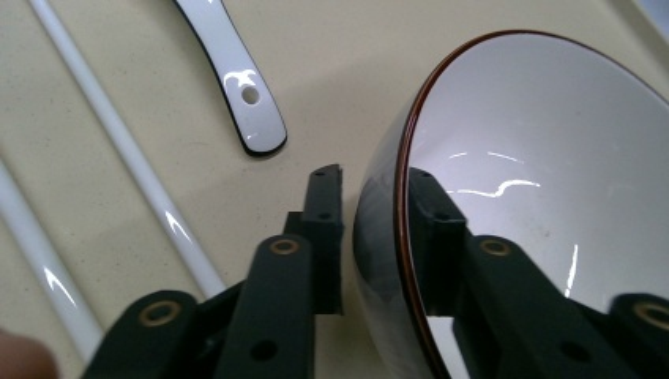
The camera's distance to the surface at (594, 45) comes out to 22 centimetres.
Seen from the camera, the surface at (224, 280) lies at a depth of 11 centimetres.
The nearer to the camera, of the surface at (5, 149) and the surface at (444, 236), is the surface at (444, 236).
The range from the camera to the surface at (257, 114) is 12 centimetres.
The direct distance between the surface at (213, 33) and the surface at (5, 149) works out to 7 centimetres.
